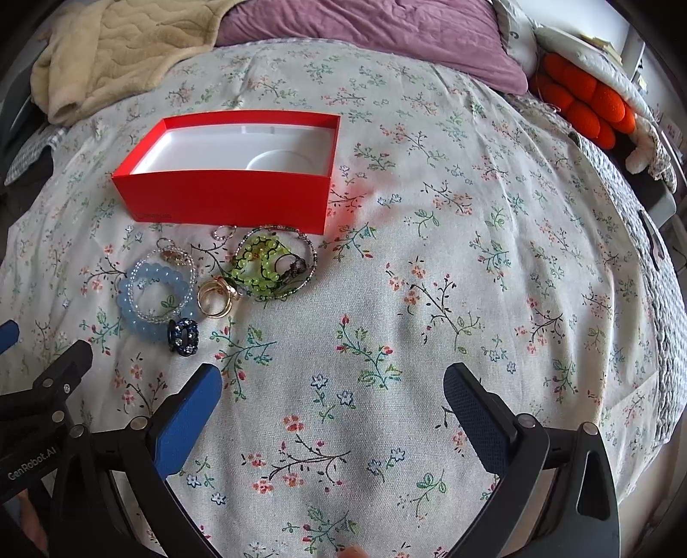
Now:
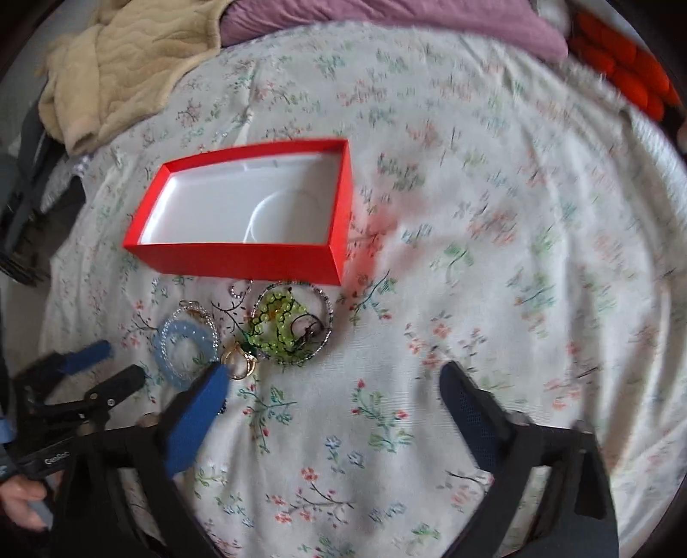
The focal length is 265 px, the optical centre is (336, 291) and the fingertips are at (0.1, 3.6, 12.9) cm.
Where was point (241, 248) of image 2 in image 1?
[241, 176]
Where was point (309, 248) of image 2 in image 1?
[310, 178]
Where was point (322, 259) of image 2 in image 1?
[317, 193]
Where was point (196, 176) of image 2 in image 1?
[192, 134]
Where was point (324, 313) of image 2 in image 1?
[307, 255]
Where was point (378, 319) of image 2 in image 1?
[361, 258]
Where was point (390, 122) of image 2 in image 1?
[367, 121]
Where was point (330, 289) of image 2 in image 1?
[313, 237]
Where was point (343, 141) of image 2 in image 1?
[336, 116]
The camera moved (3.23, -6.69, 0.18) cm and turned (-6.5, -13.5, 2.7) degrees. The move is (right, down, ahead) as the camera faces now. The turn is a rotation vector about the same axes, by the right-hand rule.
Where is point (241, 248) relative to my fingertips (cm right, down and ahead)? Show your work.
In image 1: (241, 176)
Lens distortion: too large to triangulate
Depth ≈ 15.8 cm
Right of the camera ≈ -6.0 cm
Down from the camera ≈ -2.7 cm
Offset = (right, down, depth) - fingertips = (-6.0, -2.7, 15.8) - (0.1, 3.6, 12.9) = (-6.1, -6.3, 2.9) cm
Between the fingers? no
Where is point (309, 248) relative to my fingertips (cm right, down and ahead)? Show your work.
In image 1: (310, 178)
Lens distortion: too large to triangulate
Depth ≈ 15.1 cm
Right of the camera = (x - centre x) * depth / focal length = (309 - 336) * 15.1 / 265 = -1.5 cm
Down from the camera = (y - centre y) * depth / focal length = (248 - 291) * 15.1 / 265 = -2.5 cm
Offset = (right, down, depth) - fingertips = (-1.5, -2.5, 15.1) - (0.1, 3.6, 12.9) = (-1.6, -6.1, 2.2) cm
Between the fingers? no
